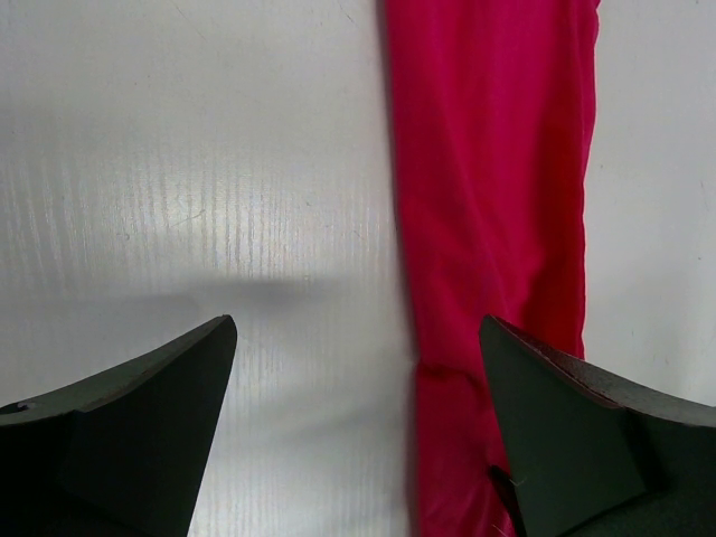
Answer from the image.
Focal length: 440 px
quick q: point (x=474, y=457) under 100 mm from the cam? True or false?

False.

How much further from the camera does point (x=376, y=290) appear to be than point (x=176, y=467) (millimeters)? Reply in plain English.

About 124 mm further away.

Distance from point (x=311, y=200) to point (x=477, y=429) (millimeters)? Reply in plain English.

approx 163 mm

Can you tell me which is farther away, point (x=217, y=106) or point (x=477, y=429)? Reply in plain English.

I think point (x=477, y=429).

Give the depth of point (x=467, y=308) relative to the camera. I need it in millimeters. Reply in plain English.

230 mm.

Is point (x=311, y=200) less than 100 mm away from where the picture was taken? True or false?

False.

